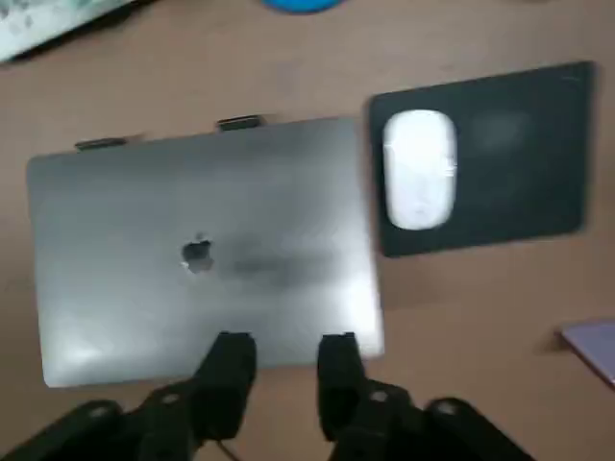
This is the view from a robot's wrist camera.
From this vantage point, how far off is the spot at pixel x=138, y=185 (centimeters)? 33.7
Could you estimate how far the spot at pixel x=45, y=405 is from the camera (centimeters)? 47.4
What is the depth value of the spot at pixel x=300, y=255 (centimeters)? 32.9
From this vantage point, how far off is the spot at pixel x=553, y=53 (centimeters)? 33.3
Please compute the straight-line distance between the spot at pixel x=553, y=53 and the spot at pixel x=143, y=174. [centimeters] 38.8
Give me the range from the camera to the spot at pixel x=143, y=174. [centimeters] 33.7
